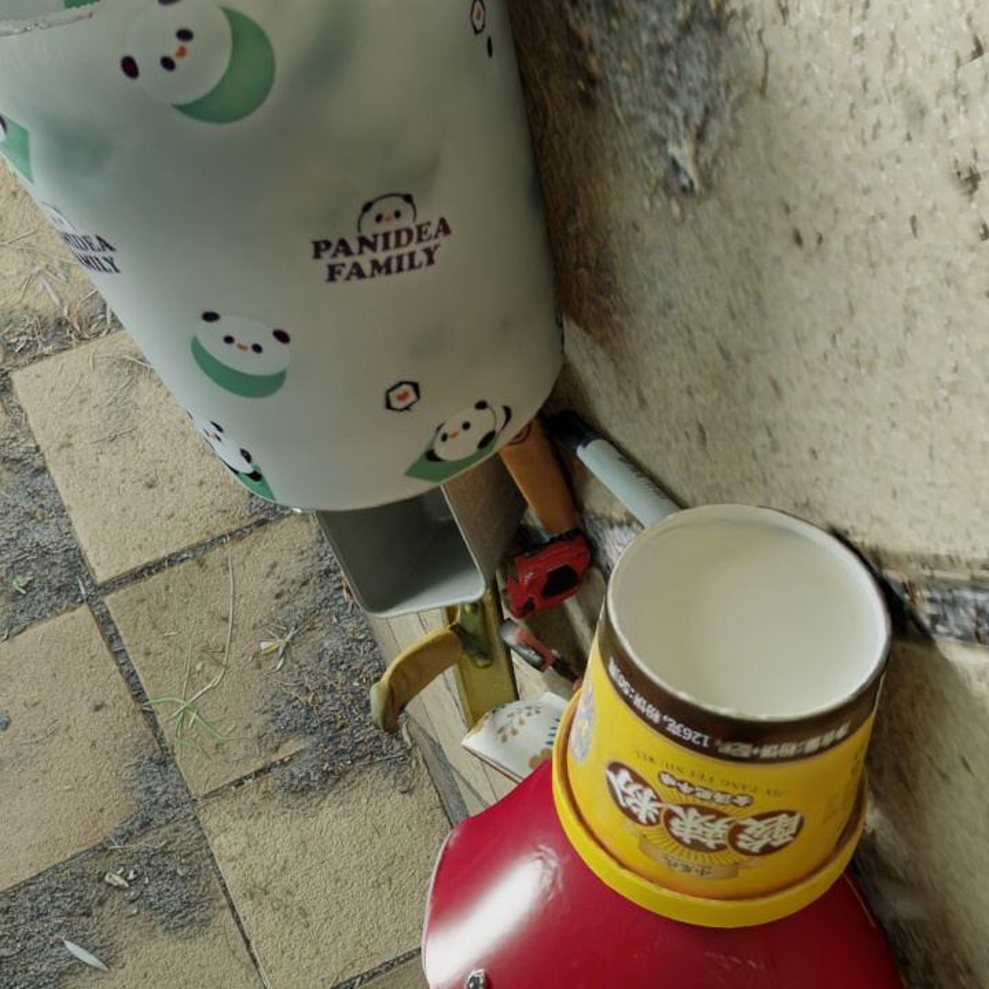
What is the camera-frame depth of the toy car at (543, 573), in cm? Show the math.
Opposite edges: (504, 590), (593, 554)
Real size across the view ≈ 6.0 cm
Size in the image = √((593 − 504)² + (590 − 554)²) = 96 px
Focal length ≈ 1260 px
Distance = focal length × real size ÷ size in the image = 1260 × 6.0 ÷ 96 = 78.8 cm
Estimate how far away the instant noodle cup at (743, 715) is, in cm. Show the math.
Opposite edges: (722, 504), (722, 926)
Real size across the view ≈ 15.1 cm
Size in the image = 926 − 504 = 422 px
Distance = focal length × real size ÷ size in the image = 1260 × 15.1 ÷ 422 = 45.1 cm
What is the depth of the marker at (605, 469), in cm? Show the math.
Opposite edges: (557, 412), (663, 518)
Real size across the view ≈ 7.2 cm
Size in the image = √((663 − 557)² + (518 − 412)²) = 150 px
Distance = focal length × real size ÷ size in the image = 1260 × 7.2 ÷ 150 = 60.5 cm
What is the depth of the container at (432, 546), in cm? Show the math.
Opposite edges: (338, 563), (525, 504)
Real size across the view ≈ 12.2 cm
Size in the image = √((525 − 338)² + (563 − 504)²) = 196 px
Distance = focal length × real size ÷ size in the image = 1260 × 12.2 ÷ 196 = 78.4 cm
